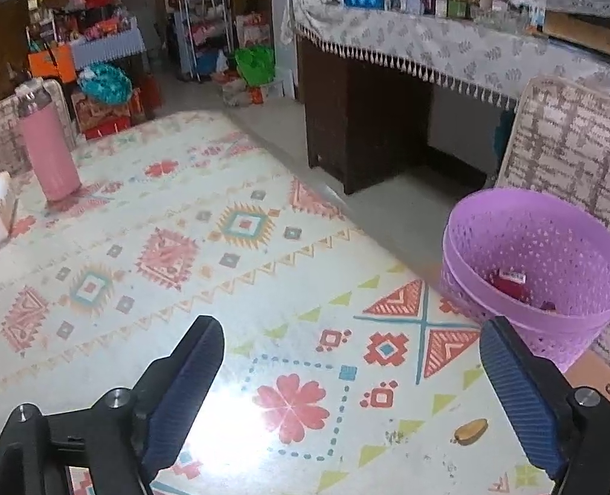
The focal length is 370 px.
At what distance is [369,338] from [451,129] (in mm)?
1723

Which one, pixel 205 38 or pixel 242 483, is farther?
pixel 205 38

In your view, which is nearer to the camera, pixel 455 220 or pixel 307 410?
pixel 307 410

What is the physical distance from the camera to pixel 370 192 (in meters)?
1.80

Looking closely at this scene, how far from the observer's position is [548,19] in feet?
2.16

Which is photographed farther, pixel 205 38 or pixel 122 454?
pixel 205 38

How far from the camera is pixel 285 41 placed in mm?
1637

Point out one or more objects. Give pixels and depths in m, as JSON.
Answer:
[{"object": "patterned desk", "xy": [235, 241], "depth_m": 0.387}, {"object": "purple basket", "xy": [537, 277], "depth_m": 0.429}]

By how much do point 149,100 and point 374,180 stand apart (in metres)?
2.25

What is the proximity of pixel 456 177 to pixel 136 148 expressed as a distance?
1.64 meters

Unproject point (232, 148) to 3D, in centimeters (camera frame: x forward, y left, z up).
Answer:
(55.8, 11.6, 15.2)

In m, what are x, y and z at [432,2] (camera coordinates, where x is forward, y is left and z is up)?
(0.963, -0.393, 0.798)

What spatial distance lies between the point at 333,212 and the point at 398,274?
0.380 feet

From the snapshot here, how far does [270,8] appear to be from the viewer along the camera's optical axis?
2794 millimetres

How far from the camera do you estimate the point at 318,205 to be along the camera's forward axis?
0.42 metres

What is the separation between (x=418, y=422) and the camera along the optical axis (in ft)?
0.73

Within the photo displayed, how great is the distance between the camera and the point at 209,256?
37.0 centimetres

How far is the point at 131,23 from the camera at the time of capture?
2382 millimetres
